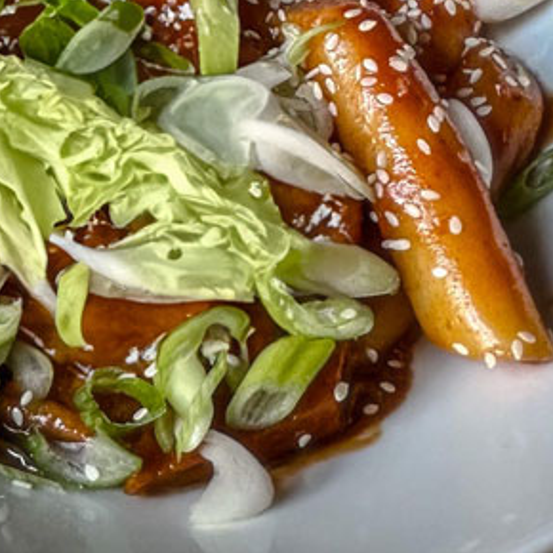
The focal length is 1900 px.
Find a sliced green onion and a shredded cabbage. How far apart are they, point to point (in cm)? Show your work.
Sliced green onion: at (197, 370), depth ≈ 34.6 cm
Shredded cabbage: at (69, 174), depth ≈ 35.7 cm
Gap in the image plane ≈ 4.3 cm
Depth gap = 35.7 − 34.6 = 1.1 cm
Total distance = √(gap in the image plane² + depth gap²) = √(4.3² + 1.1²) = 4.4 cm
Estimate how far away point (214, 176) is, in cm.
35.6
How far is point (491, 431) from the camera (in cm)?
33.9
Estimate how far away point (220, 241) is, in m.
0.349
